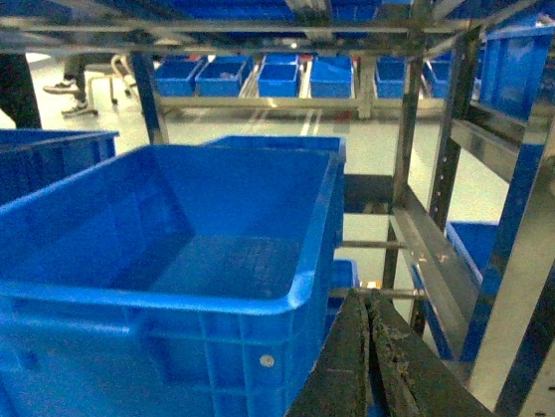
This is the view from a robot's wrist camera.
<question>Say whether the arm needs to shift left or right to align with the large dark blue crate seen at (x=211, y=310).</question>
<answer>Left.</answer>
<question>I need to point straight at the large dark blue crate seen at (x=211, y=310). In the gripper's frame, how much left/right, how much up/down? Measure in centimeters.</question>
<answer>7.7 cm left and 8.7 cm down.</answer>
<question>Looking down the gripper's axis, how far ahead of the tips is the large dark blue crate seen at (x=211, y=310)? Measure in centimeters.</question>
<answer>Approximately 11.6 cm.</answer>
